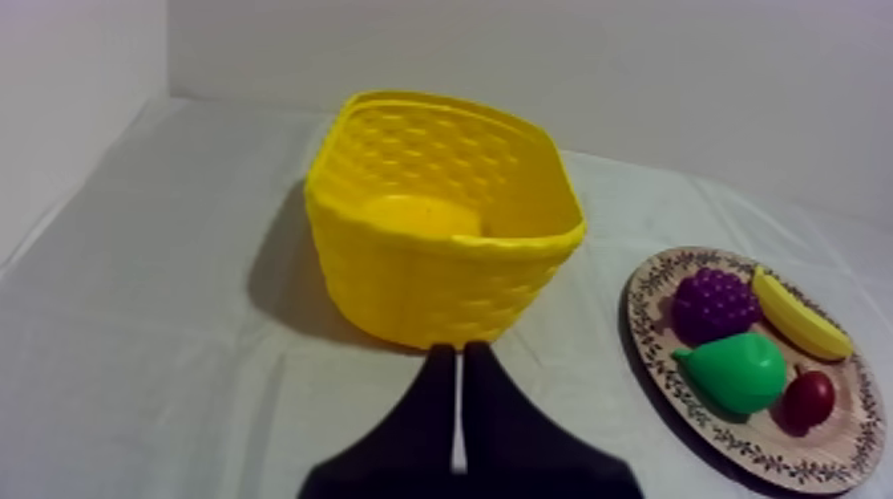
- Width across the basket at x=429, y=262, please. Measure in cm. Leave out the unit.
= 17.1
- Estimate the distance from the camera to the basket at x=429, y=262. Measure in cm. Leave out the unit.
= 30.2
